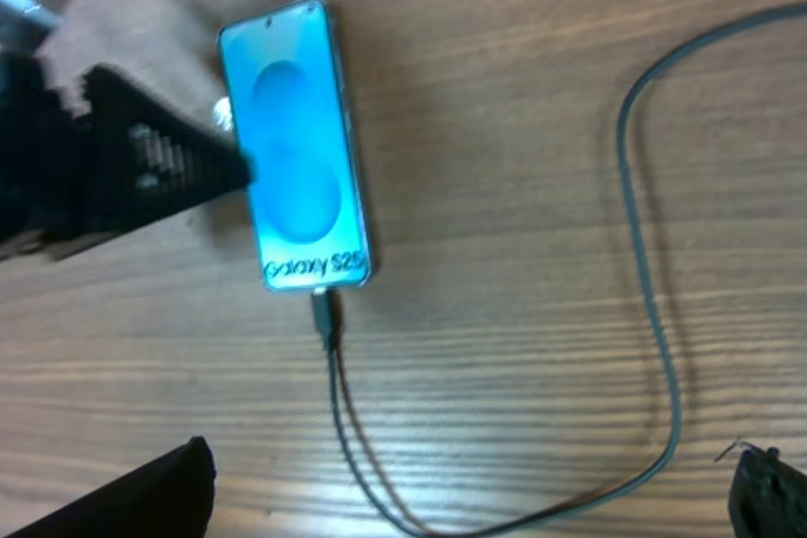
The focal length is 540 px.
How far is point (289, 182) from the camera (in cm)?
29.1
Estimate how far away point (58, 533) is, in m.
0.062
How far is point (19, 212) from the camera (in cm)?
19.4
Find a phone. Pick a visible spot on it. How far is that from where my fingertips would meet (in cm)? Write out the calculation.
Where the fingertips would meet: pixel (472, 474), depth: about 9.5 cm
Phone: pixel (277, 45), depth: about 27.8 cm
Forward = object depth - fingertip depth = 27.8 - 9.5 = 18.3 cm
Right of the fingertips: about -10.2 cm
Down from the fingertips: about -15.5 cm
Distance = sqrt(forward^2 + right^2 + down^2) = sqrt(18.3^2 + (-10.2)^2 + (-15.5)^2) = 26.1 cm
